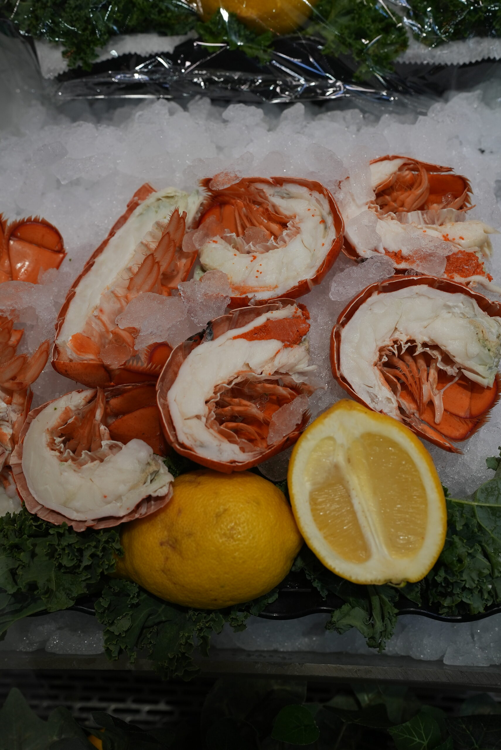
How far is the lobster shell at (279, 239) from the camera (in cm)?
45.5
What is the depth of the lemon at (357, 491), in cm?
34.4
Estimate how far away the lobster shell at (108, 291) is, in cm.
44.1
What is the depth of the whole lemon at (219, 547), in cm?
35.0
